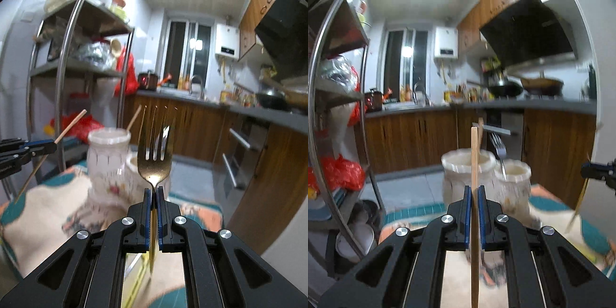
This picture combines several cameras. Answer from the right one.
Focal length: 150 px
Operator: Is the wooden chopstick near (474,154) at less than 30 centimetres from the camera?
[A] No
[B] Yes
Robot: [B] Yes
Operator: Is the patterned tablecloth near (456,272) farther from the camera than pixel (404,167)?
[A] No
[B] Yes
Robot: [A] No
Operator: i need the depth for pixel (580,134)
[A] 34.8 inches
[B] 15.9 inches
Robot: [B] 15.9 inches
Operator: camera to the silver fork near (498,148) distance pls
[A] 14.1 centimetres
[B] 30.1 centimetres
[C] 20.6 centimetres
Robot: [B] 30.1 centimetres
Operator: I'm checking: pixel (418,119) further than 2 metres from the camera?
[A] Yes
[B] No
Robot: [B] No
